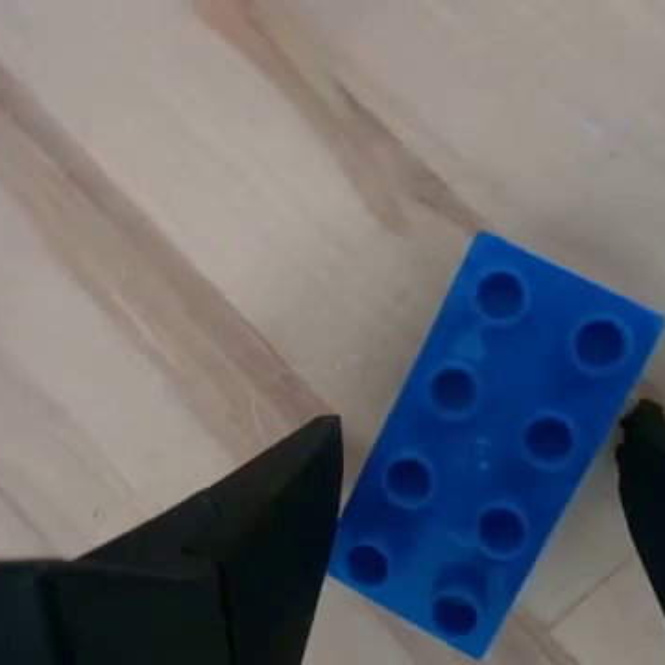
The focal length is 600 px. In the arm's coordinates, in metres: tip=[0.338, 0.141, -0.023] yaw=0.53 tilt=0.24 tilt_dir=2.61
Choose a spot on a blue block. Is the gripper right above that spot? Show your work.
Blue block: pixel (534, 353)
Going straight down, the gripper lands at: (480, 439)
Error right in the image ≈ 0.008 m
Error up in the image ≈ 0.020 m
Image right, in the arm's axes = (cos(yaw), sin(yaw)) = (cos(0.53), sin(0.53)) = (0.863, 0.506)
Image up, in the arm's axes = (-sin(yaw), cos(yaw)) = (-0.506, 0.863)
Move = error right · image right + error up · image up = 0.008 · (0.863, 0.506) + 0.020 · (-0.506, 0.863) = (-0.003, 0.021) m
New position = tip + move = (0.338, 0.141) + (-0.003, 0.021) = (0.335, 0.162) m
Distance to move = √((-0.003)² + 0.021²) = 0.021 m
Lined up (within 0.02 m)? 0.021 ≥ 0.02, so no
